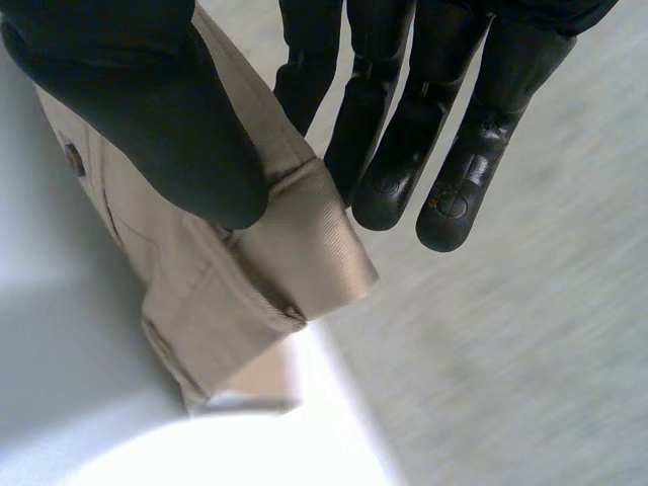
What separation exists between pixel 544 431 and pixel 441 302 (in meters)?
0.22

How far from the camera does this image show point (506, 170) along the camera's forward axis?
1.829ft

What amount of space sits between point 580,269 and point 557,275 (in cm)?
3.0

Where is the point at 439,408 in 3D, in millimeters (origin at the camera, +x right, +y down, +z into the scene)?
(175, 248, 582)

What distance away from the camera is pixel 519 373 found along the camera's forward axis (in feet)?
1.82

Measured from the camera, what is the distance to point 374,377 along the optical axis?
606 mm

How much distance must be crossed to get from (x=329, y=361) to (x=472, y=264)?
25.0 centimetres

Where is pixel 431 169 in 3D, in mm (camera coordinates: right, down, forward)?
(164, -103, 587)

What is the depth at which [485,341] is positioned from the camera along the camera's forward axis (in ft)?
1.86

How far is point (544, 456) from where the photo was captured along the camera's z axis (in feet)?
1.79

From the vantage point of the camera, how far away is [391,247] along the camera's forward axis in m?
0.60

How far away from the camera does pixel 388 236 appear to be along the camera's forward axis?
602mm

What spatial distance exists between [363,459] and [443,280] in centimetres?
26.6

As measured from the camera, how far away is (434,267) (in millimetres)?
584
